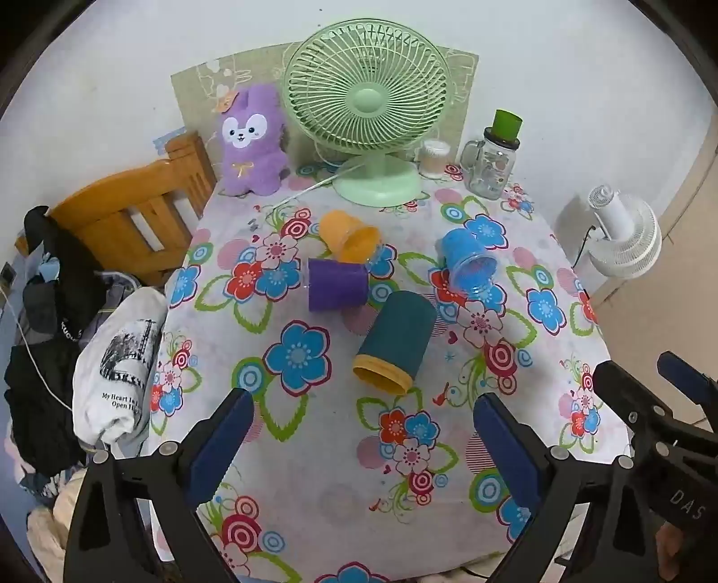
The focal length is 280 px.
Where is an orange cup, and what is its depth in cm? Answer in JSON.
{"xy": [352, 241], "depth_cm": 36.7}
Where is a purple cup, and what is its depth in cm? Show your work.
Position in the image: (337, 286)
Endpoints: (308, 285), (368, 285)
Span in pixels = 368 - 308 = 60 px
Physical span ~ 7.1 cm
Distance from the camera = focal length * physical span / span in pixels = 280 * 7.1 / 60 = 33.1 cm
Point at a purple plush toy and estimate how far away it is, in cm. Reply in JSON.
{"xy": [252, 122], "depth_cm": 37.8}
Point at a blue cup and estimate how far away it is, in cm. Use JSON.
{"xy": [457, 247], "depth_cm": 33.9}
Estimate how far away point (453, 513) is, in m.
0.236
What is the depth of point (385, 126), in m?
0.300
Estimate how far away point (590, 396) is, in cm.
29.5
